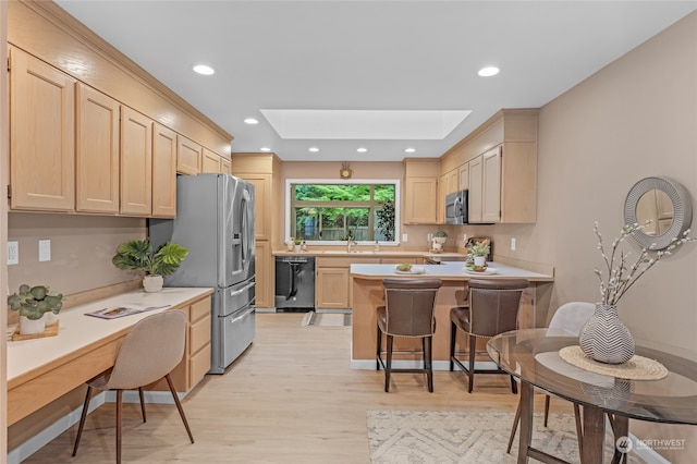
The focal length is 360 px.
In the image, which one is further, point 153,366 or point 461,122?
point 461,122

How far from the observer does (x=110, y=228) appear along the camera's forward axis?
9.09 feet

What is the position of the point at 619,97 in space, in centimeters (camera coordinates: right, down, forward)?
(180, -89, 242)

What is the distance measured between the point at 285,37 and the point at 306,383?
263 cm

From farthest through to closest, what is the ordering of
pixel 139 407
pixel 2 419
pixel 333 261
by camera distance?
pixel 333 261 → pixel 139 407 → pixel 2 419

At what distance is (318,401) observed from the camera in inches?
111

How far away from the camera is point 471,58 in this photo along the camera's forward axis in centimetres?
239

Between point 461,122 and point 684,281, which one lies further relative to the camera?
point 461,122

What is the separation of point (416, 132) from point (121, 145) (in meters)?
3.36

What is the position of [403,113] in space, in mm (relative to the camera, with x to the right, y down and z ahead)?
(700, -1504, 4637)

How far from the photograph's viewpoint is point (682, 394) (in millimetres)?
1300

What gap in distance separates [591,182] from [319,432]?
8.63 ft

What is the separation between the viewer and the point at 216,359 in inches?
127

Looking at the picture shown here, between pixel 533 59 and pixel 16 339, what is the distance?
329cm

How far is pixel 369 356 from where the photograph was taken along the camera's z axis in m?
3.48

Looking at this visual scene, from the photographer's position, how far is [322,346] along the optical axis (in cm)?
407

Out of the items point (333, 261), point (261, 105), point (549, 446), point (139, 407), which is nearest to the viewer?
point (549, 446)

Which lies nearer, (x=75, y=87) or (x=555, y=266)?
(x=75, y=87)

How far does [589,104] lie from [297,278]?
4206 millimetres

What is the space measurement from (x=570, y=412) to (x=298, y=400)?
2.04m

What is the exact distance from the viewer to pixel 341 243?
635cm

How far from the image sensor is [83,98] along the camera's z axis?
2.09 m

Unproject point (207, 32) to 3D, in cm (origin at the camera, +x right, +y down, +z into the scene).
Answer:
(-81, -115, 210)
